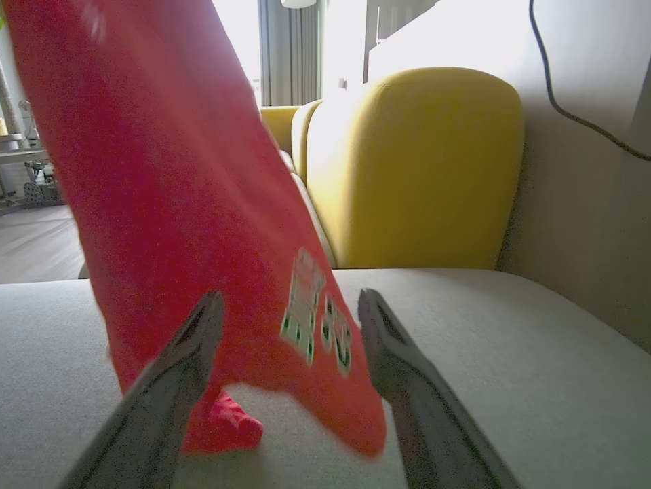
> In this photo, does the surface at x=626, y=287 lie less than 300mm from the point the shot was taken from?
no
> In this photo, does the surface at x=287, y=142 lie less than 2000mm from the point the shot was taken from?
no
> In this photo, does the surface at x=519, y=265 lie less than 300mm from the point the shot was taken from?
no
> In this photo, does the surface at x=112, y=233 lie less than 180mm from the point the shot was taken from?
yes
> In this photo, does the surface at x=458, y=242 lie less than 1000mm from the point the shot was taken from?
yes
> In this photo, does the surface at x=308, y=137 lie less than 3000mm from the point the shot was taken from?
yes
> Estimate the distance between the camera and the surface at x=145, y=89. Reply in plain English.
It's 115mm away.
